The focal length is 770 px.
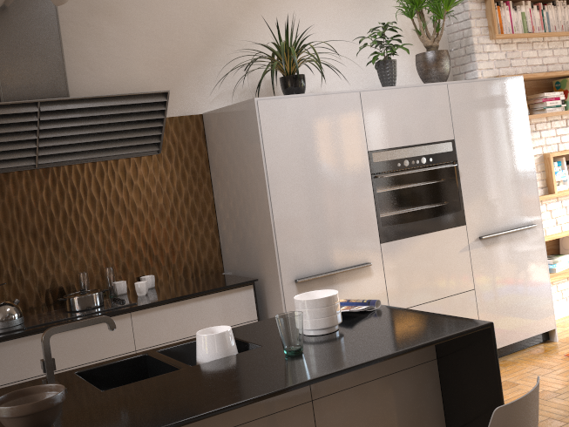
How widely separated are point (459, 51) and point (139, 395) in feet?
14.6

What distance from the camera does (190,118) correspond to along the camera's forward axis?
5.16 metres

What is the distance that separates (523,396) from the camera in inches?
85.6

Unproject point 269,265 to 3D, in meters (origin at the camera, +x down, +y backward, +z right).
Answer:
(0.31, -4.67, -0.09)

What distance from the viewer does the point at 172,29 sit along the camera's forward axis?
5100 millimetres

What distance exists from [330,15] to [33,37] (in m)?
2.25

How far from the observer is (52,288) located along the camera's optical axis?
15.5ft

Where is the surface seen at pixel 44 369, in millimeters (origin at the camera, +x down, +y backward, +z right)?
(553, -2848, -851)

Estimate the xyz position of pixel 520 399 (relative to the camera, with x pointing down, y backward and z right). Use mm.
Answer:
(520, -2166, 661)

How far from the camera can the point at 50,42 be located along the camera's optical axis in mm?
4426

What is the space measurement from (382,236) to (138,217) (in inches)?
61.5

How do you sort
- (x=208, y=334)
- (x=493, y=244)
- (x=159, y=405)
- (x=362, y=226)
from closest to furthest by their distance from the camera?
(x=159, y=405) < (x=208, y=334) < (x=362, y=226) < (x=493, y=244)

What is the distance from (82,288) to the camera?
185 inches

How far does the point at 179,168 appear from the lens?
513 cm

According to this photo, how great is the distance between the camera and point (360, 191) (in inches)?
192

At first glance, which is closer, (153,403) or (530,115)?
(153,403)

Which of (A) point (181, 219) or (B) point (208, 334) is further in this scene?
(A) point (181, 219)

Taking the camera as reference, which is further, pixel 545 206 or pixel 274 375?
pixel 545 206

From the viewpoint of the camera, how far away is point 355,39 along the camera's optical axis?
5806 millimetres

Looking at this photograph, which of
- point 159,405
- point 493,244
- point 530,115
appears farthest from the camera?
point 530,115

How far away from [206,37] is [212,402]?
334 centimetres

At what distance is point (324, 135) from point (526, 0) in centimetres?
291

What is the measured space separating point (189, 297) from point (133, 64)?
1.57 metres
